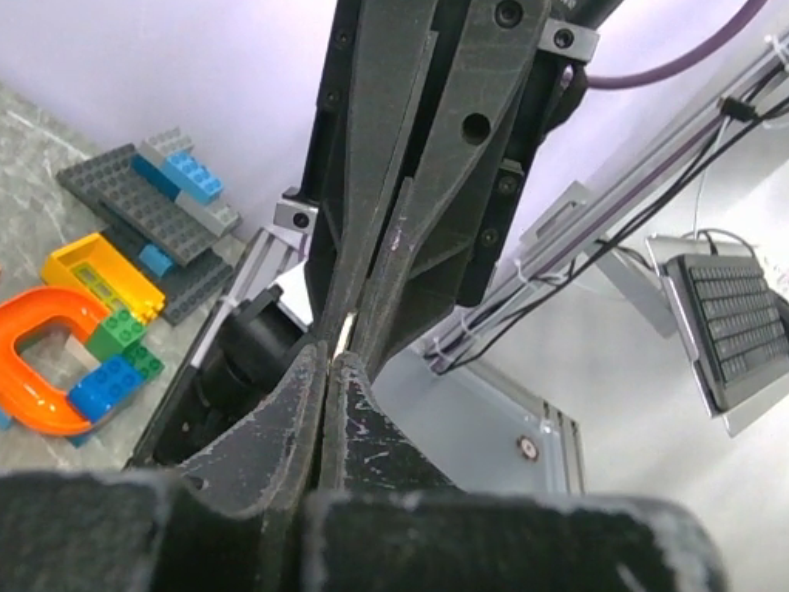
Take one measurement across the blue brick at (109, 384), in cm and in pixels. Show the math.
Physical span ≈ 5.4 cm
Opposite edges: (78, 411), (131, 366)
Span in pixels = √((131 − 78)² + (411 − 366)²) = 70 px
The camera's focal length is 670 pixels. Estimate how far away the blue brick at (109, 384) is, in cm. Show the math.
Depth = focal length × physical span ÷ span in pixels = 670 × 5.4 ÷ 70 = 51.7 cm
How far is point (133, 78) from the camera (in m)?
0.80
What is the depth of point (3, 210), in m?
0.66
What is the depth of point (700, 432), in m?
1.21
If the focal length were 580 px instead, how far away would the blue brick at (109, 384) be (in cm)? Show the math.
Depth = focal length × physical span ÷ span in pixels = 580 × 5.4 ÷ 70 = 44.7 cm
